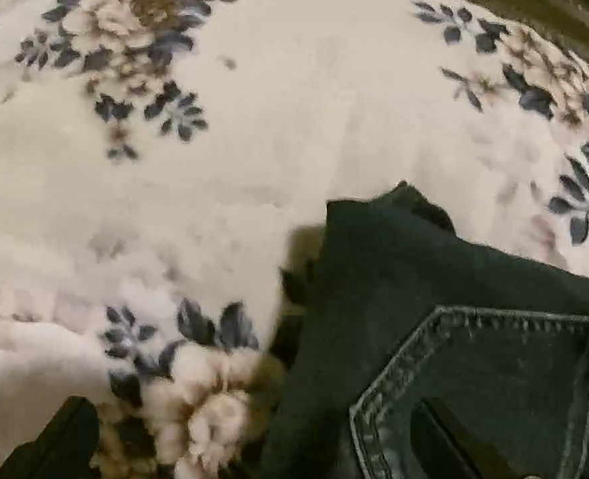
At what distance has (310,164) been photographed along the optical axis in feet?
0.768

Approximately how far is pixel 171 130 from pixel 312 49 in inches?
4.47

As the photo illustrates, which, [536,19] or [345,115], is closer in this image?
[345,115]

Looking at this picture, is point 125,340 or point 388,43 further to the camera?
point 388,43

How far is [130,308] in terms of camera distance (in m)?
0.214

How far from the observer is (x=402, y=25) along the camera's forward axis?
28.1 cm

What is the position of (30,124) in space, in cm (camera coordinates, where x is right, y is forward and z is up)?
(-18.0, 23.5, 8.6)

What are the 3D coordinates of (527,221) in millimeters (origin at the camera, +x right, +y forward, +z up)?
(149, 232, 15)

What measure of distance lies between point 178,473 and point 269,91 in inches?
9.37

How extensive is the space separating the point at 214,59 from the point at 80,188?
0.124m

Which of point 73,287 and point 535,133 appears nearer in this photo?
point 73,287

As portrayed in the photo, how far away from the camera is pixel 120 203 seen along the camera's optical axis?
0.225 m

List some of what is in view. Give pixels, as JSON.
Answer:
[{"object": "dark blue-green denim pants", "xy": [450, 298]}]

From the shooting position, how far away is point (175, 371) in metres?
0.211

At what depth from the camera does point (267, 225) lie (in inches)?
8.85

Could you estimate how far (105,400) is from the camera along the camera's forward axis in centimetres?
20.7

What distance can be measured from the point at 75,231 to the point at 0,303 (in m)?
0.069

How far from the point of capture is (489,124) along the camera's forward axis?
0.254 metres
